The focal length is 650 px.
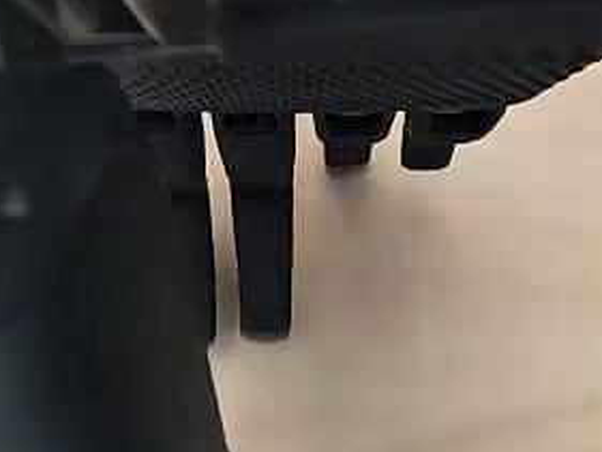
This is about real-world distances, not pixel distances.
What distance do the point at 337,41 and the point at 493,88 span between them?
24 mm

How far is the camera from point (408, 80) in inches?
2.82

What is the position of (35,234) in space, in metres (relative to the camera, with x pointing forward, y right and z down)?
(0.044, -0.018, 0.001)

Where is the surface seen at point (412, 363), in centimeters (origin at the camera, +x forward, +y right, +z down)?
(19.2, 3.4, 4.2)

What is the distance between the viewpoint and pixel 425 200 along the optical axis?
0.21 metres

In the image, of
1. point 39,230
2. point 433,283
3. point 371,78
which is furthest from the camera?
point 433,283

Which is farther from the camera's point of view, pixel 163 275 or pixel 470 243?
pixel 470 243

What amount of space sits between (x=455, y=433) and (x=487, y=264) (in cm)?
5.6

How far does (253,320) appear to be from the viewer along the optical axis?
0.565ft

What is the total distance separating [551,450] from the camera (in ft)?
0.65

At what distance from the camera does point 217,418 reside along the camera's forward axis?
0.07m

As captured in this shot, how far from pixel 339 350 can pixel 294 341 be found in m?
0.01

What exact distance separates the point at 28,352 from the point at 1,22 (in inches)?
0.98

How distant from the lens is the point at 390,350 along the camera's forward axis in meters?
0.19

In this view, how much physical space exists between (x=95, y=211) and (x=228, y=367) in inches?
5.25

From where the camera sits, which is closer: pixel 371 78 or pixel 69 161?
pixel 69 161

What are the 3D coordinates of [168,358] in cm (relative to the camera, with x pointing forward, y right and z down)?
(5.7, -1.2, 1.2)

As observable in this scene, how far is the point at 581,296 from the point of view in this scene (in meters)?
0.22

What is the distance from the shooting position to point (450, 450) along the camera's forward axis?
7.43 inches

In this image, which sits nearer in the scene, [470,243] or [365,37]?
[365,37]

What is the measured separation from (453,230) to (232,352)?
8.2 cm

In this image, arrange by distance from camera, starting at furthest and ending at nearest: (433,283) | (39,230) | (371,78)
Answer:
(433,283)
(371,78)
(39,230)

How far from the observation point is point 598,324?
0.711 ft
